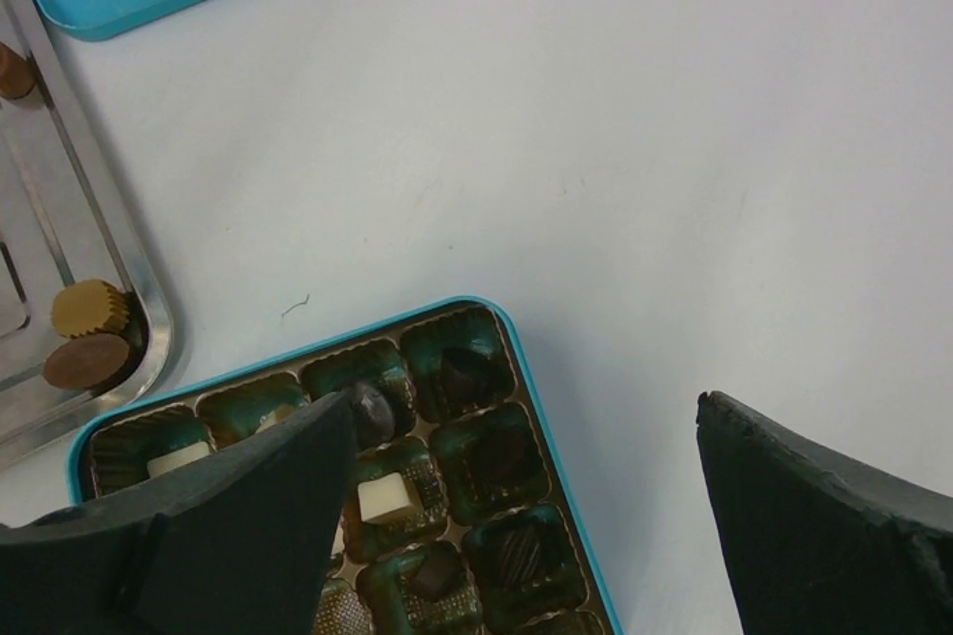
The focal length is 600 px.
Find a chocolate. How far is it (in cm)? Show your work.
Pixel: (502, 457)
Edge pixels: (502, 428), (502, 484)
Size in the image = 484 - 428 = 56 px
Actual size: about 2.4 cm
Distance = focal length * actual size / size in the image = 600 * 2.4 / 56 = 25.7 cm
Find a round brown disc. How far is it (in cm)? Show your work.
Pixel: (89, 357)
Edge pixels: (79, 337), (93, 387)
Size in the image = sqrt((93 - 79)^2 + (387 - 337)^2) = 52 px
Actual size: about 2.5 cm
Distance = focal length * actual size / size in the image = 600 * 2.5 / 52 = 28.8 cm
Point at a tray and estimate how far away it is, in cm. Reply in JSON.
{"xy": [548, 624], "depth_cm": 25.3}
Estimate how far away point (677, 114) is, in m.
0.339
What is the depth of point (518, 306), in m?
0.310
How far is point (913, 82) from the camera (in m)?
0.348
